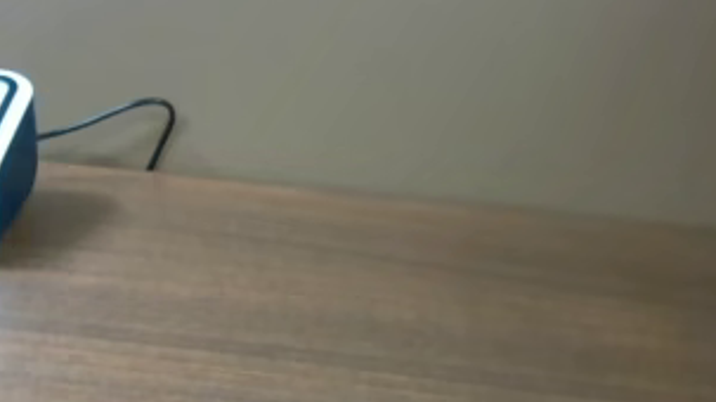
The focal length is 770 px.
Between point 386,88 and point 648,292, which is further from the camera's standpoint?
point 386,88

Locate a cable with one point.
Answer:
[140,102]

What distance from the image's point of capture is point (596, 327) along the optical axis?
1.572ft

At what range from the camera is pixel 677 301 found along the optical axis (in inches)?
20.63

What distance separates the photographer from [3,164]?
46.8cm

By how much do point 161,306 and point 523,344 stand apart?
21.5cm

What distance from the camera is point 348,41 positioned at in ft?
1.925

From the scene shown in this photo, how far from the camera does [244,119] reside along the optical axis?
611 mm

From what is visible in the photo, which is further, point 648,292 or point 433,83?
point 433,83

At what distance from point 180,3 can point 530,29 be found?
10.21 inches

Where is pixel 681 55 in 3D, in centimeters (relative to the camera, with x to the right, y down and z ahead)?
(24.7, -11.0, 59.0)

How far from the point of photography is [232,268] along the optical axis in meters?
0.498

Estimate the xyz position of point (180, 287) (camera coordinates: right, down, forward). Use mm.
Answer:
(-109, 53, 470)

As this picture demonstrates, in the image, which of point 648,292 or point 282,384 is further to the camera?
point 648,292

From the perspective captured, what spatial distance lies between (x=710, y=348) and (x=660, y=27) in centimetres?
24.8

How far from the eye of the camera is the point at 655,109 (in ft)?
1.992

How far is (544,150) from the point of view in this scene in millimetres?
621

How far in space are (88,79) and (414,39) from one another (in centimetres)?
25.1
